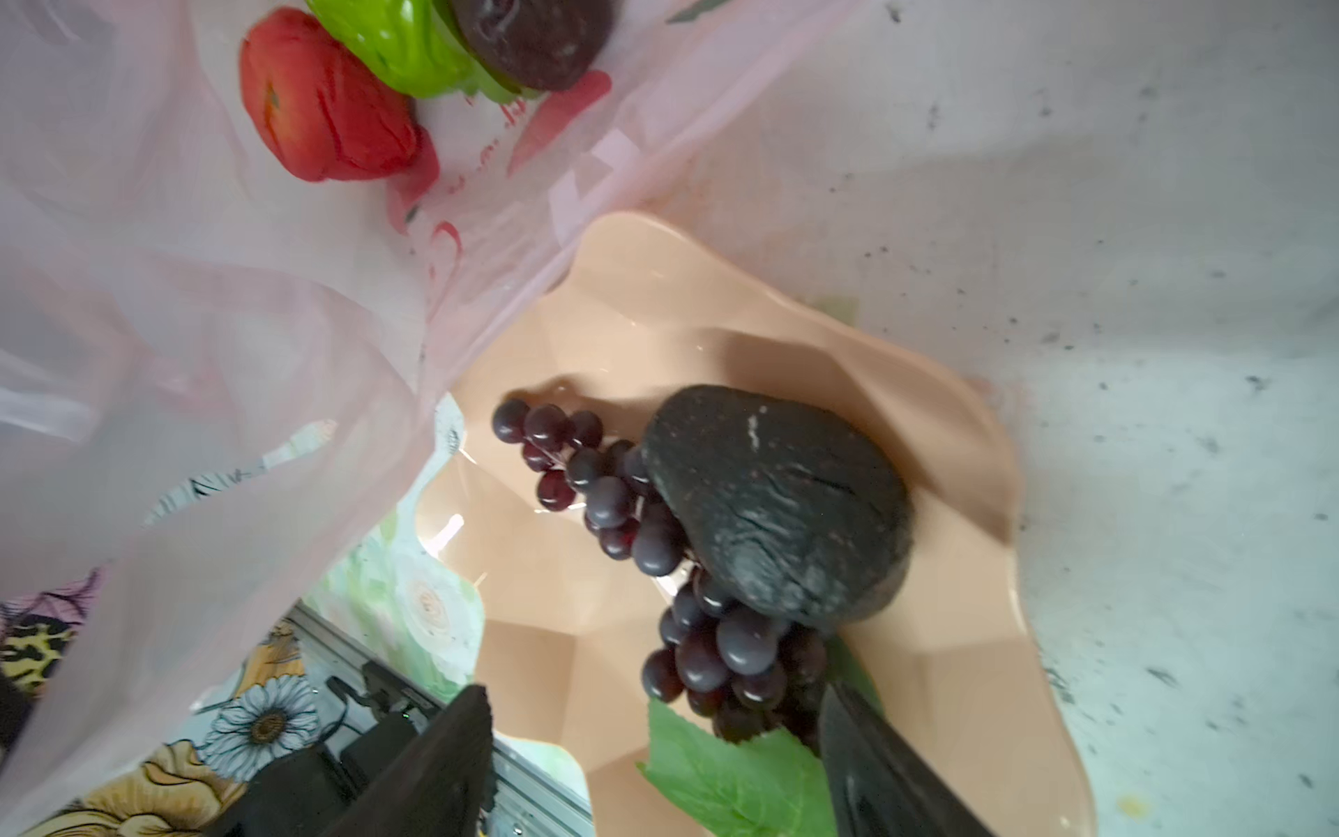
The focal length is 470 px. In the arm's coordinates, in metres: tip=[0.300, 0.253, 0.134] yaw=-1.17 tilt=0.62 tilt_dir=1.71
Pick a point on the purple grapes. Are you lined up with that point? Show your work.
Purple grapes: pixel (653, 536)
Where the gripper would land if it went straight down: (737, 600)
Gap right in the picture ≈ -0.040 m
Gap up in the picture ≈ -0.002 m
Picture right, in the arm's axes = (cos(yaw), sin(yaw)) = (cos(-1.17), sin(-1.17)) = (0.390, -0.921)
Picture up, in the arm's axes = (-sin(yaw), cos(yaw)) = (0.921, 0.390)
Move = gap right × picture right + gap up × picture up = -0.040 × (0.390, -0.921) + (-0.002) × (0.921, 0.390) = (-0.017, 0.036) m
Goal = tip + move = (0.300, 0.253) + (-0.017, 0.036) = (0.283, 0.289) m
Length of the move = √((-0.017)² + 0.036²) = 0.040 m
Lined up (within 0.02 m)? 0.040 ≥ 0.02, so no
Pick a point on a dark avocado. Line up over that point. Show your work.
Dark avocado: pixel (775, 508)
Where the gripper would land if it went straight down: (737, 600)
Gap right in the picture ≈ 0.009 m
Gap up in the picture ≈ 0.028 m
Picture right, in the arm's axes = (cos(yaw), sin(yaw)) = (cos(-1.17), sin(-1.17)) = (0.390, -0.921)
Picture up, in the arm's axes = (-sin(yaw), cos(yaw)) = (0.921, 0.390)
Move = gap right × picture right + gap up × picture up = 0.009 × (0.390, -0.921) + 0.028 × (0.921, 0.390) = (0.029, 0.003) m
Goal = tip + move = (0.300, 0.253) + (0.029, 0.003) = (0.329, 0.256) m
Length of the move = √(0.029² + 0.003²) = 0.029 m
Lined up to begin with (within 0.02 m)? 0.029 ≥ 0.02, so no
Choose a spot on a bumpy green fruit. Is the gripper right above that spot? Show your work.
Bumpy green fruit: pixel (398, 44)
Where the gripper would land if it went straight down: (737, 600)
Gap right in the picture ≈ -0.170 m
Gap up in the picture ≈ 0.162 m
Picture right, in the arm's axes = (cos(yaw), sin(yaw)) = (cos(-1.17), sin(-1.17)) = (0.390, -0.921)
Picture up, in the arm's axes = (-sin(yaw), cos(yaw)) = (0.921, 0.390)
Move = gap right × picture right + gap up × picture up = -0.170 × (0.390, -0.921) + 0.162 × (0.921, 0.390) = (0.083, 0.220) m
Goal = tip + move = (0.300, 0.253) + (0.083, 0.220) = (0.383, 0.473) m
Length of the move = √(0.083² + 0.220²) = 0.235 m
Lined up (within 0.02 m)? 0.235 ≥ 0.02, so no
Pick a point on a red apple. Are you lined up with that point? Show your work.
Red apple: pixel (326, 102)
Where the gripper would land if it went straight down: (737, 600)
Gap right in the picture ≈ -0.231 m
Gap up in the picture ≈ 0.152 m
Picture right, in the arm's axes = (cos(yaw), sin(yaw)) = (cos(-1.17), sin(-1.17)) = (0.390, -0.921)
Picture up, in the arm's axes = (-sin(yaw), cos(yaw)) = (0.921, 0.390)
Move = gap right × picture right + gap up × picture up = -0.231 × (0.390, -0.921) + 0.152 × (0.921, 0.390) = (0.050, 0.272) m
Goal = tip + move = (0.300, 0.253) + (0.050, 0.272) = (0.350, 0.525) m
Length of the move = √(0.050² + 0.272²) = 0.277 m
Lined up (within 0.02 m)? 0.277 ≥ 0.02, so no
